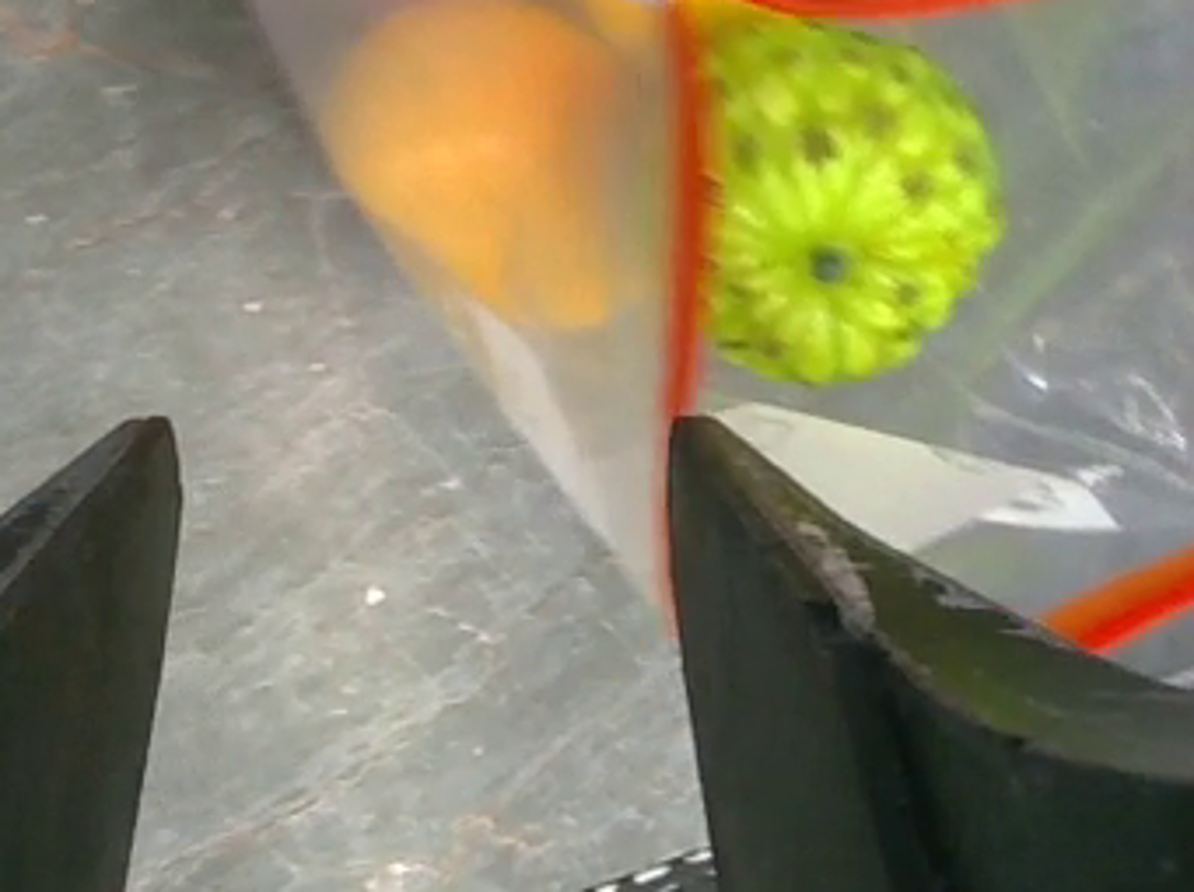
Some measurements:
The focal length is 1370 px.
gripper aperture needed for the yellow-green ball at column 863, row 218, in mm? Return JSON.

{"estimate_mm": 58}

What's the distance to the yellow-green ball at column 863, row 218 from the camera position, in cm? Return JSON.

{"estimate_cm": 26.7}

